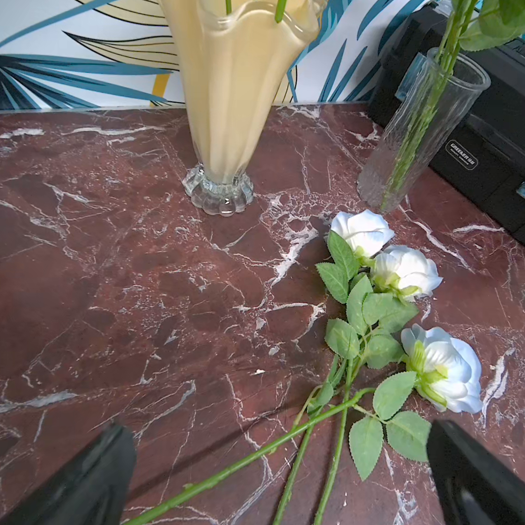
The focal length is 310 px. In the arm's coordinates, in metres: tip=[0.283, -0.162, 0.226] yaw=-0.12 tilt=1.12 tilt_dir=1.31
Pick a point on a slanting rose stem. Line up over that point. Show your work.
Slanting rose stem: pixel (208, 483)
Where the gripper would land: (210, 476)
Error right in the image ~ -0.002 m
Error up in the image ~ -0.004 m
Image right, in the arm's axes = (cos(yaw), sin(yaw)) = (cos(-0.12), sin(-0.12)) = (0.993, -0.120)
Image up, in the arm's axes = (-sin(yaw), cos(yaw)) = (0.120, 0.993)
Move = error right * image right + error up * image up = -0.002 * (0.993, -0.120) + (-0.004) * (0.120, 0.993) = (-0.002, -0.004) m
Goal = tip + move = (0.283, -0.162) + (-0.002, -0.004) = (0.281, -0.166) m
Distance to move = sqrt((-0.002)**2 + (-0.004)**2) = 0.004 m
Lined up before moving (within 0.02 m)? 0.004 < 0.02, so yes
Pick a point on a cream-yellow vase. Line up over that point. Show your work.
Cream-yellow vase: pixel (239, 49)
Where the gripper would land: (210, 476)
Error right in the image ~ -0.030 m, after correcting for the viewing angle (in raw pixels, the point is right of the landing spot)
Error up in the image ~ 0.246 m
Image right, in the arm's axes = (cos(yaw), sin(yaw)) = (cos(-0.12), sin(-0.12)) = (0.993, -0.120)
Image up, in the arm's axes = (-sin(yaw), cos(yaw)) = (0.120, 0.993)
Move = error right * image right + error up * image up = -0.030 * (0.993, -0.120) + 0.246 * (0.120, 0.993) = (0.000, 0.248) m
Goal = tip + move = (0.283, -0.162) + (0.000, 0.248) = (0.283, 0.086) m
Distance to move = sqrt(0.000**2 + 0.248**2) = 0.248 m
Lined up before moving (within 0.02 m)? 0.248 >= 0.02, so no
